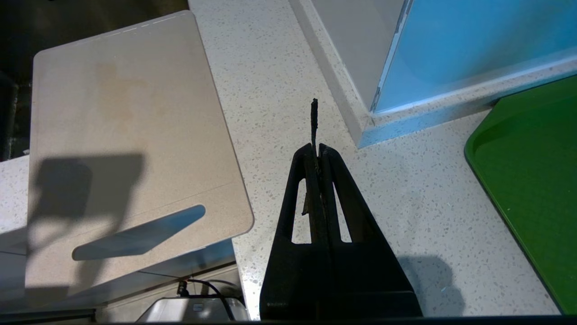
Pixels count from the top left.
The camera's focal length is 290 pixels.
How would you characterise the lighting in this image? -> The lighting is uneven, with distinct shadows falling across the board and the countertop.
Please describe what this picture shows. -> The picture shows a black gripper above a pale speckled countertop, with a beige board that has a slot in it on the left and part of a green tray on the right.
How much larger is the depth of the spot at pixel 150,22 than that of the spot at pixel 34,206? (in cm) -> 12.1cm.
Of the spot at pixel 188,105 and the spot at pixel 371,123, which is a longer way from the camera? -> The spot at pixel 188,105.
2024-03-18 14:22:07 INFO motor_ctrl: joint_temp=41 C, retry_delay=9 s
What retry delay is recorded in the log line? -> The recorded retry delay is 9 s.
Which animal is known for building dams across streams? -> The beaver is known for building dams across streams.
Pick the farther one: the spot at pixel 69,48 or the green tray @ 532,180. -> The spot at pixel 69,48.
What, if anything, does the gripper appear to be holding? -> A thin, dark object
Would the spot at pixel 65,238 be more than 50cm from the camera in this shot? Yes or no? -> No.
